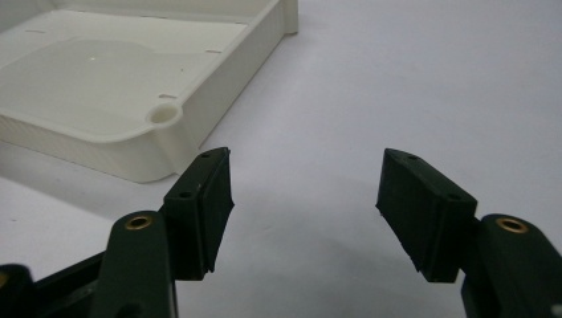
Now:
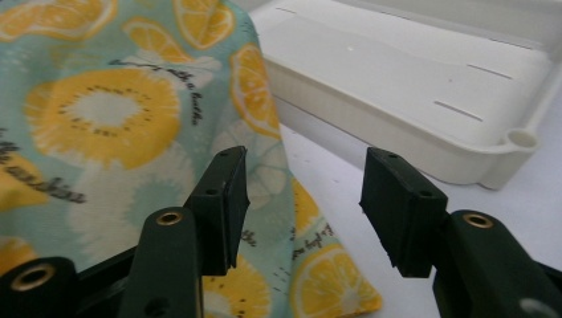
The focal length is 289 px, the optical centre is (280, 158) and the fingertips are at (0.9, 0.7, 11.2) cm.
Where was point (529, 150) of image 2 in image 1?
[166, 124]
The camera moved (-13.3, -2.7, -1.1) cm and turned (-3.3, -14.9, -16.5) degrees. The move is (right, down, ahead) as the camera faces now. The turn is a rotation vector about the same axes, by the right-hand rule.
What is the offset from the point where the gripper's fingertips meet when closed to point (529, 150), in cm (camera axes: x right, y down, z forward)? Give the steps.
In image 1: (166, 124)
Lens distortion: small
Corrected for the turn = (166, 124) rotated by (3.3, 14.9, 16.5) degrees = (260, 90)
Parallax in x = 260 − 529 = -269 px
Pixels from centre = 260 − 280 = -20 px
Depth = (focal length × move right − pixels from centre × move ahead) ÷ parallax = (289 × (-13.3) − (-20) × (-1.1)) ÷ (-269) = (-3843.7 − 22) ÷ (-269) = -3865.7 ÷ (-269) = 14.4 cm
Right of the camera ≈ 12.6 cm
Down from the camera ≈ -0.4 cm
From the fingertips = (right, down, depth) − fingertips = (12.6, -0.4, 14.4) − (0.9, 0.7, 11.2) = (11.7, -1.1, 3.2) cm
Would the fingertips close on that exact spot? no
